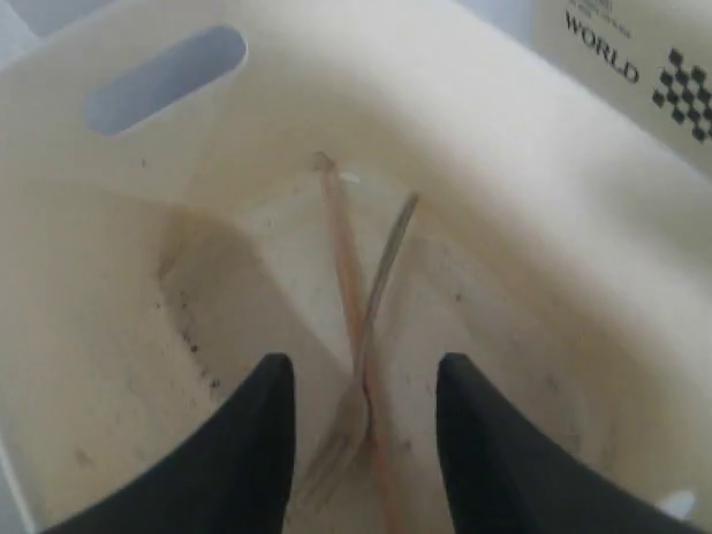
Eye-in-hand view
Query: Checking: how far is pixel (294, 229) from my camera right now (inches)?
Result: That's 12.1 inches.
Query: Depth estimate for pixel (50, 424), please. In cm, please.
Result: The depth is 15.5 centimetres.
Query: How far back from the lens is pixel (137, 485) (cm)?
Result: It's roughly 7.3 centimetres from the lens.
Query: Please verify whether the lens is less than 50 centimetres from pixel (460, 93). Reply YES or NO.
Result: YES.
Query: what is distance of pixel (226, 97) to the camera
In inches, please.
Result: The depth is 10.0 inches.
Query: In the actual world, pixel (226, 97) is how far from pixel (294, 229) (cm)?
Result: 8.2 centimetres
